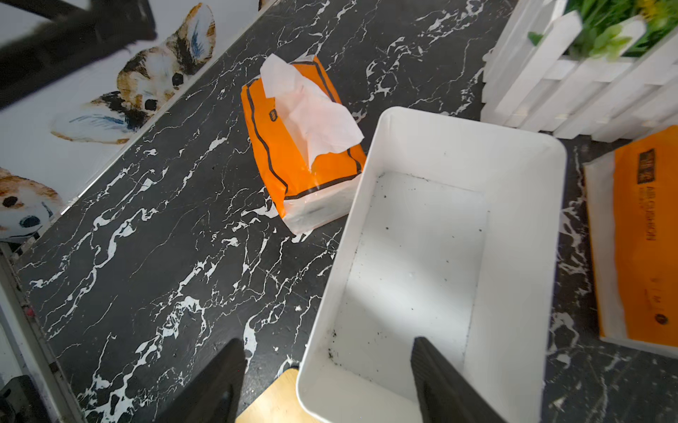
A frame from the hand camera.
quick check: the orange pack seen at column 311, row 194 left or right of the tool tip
Easy: left.
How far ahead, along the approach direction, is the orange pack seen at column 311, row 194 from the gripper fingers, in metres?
0.13 metres more.
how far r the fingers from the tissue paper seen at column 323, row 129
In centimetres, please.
That's about 16 centimetres.
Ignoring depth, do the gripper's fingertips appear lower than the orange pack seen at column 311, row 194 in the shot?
Yes.
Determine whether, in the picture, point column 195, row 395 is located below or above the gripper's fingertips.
Point column 195, row 395 appears below the gripper's fingertips in the picture.
